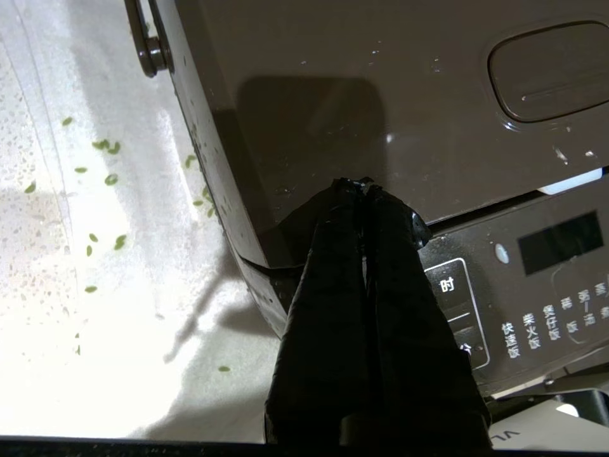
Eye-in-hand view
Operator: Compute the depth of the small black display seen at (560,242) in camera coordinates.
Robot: 15.5 centimetres
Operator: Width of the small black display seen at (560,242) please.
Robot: 1.5 centimetres
